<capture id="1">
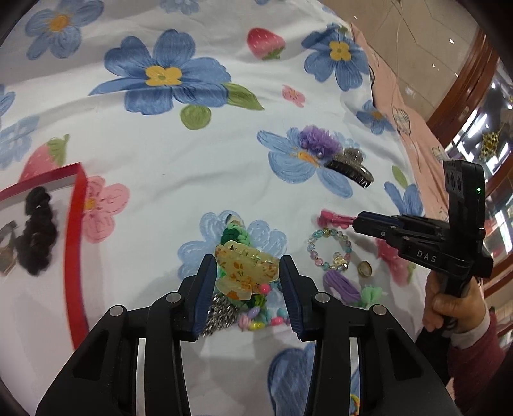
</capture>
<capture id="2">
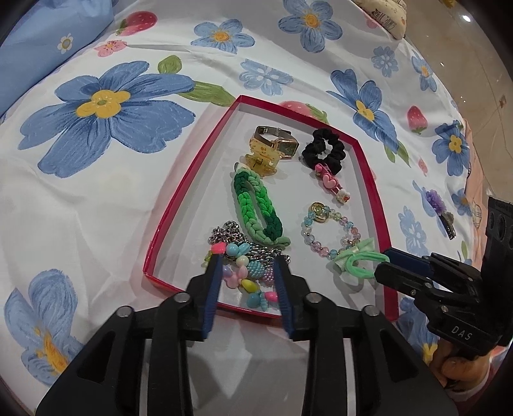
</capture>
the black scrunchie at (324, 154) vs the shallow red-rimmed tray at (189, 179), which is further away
the black scrunchie
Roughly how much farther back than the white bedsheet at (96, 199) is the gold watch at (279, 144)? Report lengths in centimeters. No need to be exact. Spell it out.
ten centimetres
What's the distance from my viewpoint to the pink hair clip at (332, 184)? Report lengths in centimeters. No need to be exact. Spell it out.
twenty-two centimetres
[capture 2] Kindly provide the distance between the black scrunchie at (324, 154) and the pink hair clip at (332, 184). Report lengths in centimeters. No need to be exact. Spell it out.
seven centimetres
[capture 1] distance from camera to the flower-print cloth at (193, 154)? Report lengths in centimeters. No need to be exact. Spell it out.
twenty-three centimetres
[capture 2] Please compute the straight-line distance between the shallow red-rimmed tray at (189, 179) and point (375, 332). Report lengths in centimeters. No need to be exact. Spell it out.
sixteen centimetres
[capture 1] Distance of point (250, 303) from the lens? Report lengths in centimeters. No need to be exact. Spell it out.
fifteen centimetres
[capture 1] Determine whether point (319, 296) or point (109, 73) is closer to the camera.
point (319, 296)
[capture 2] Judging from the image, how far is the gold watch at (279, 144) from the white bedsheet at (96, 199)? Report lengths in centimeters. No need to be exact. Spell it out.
twenty-one centimetres
